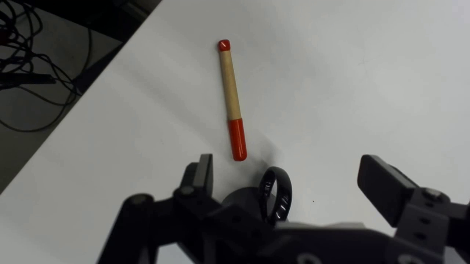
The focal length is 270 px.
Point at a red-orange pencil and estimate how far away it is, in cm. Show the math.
Pixel: (234, 114)
Opposite edges: (223, 39), (240, 160)
Size in the image = √((240 − 223)² + (160 − 39)²) = 122 px
True size ≈ 14.0 cm
Depth = focal length × true size ÷ size in the image = 270 × 14.0 ÷ 122 = 31.0 cm
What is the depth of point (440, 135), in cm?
33.2
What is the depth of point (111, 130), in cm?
33.0
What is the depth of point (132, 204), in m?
0.104
